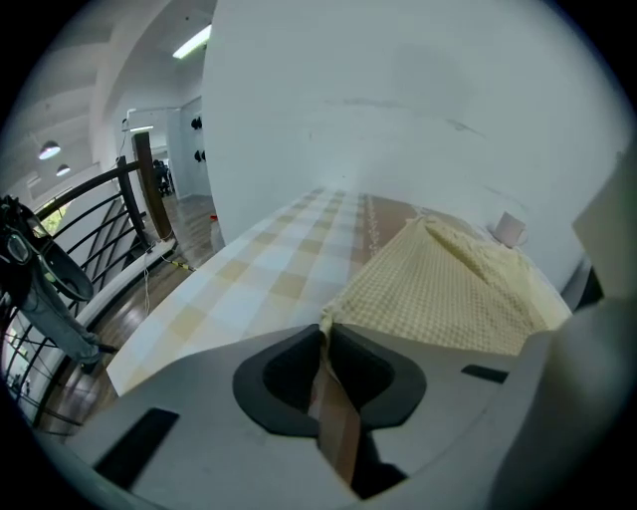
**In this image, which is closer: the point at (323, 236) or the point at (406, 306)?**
the point at (406, 306)

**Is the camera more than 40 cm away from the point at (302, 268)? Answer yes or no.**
no

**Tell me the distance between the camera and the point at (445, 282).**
16.1 cm

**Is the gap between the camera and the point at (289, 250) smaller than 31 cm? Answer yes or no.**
yes

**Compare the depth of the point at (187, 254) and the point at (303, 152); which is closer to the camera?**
the point at (303, 152)

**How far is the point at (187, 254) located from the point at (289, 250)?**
189.3 cm

